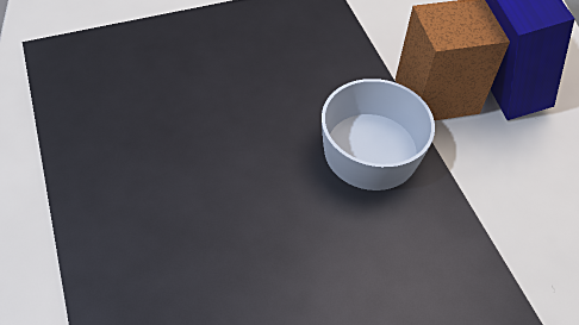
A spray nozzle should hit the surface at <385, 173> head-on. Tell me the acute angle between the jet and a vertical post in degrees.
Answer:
roughly 84°
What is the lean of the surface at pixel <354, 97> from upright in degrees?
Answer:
roughly 7°
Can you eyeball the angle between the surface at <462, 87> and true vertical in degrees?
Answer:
roughly 0°
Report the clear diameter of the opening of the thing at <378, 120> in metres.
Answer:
roughly 0.075 meters
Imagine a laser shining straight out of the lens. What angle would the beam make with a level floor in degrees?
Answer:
roughly 54°
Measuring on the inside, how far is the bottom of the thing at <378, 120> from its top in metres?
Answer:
roughly 0.033 meters
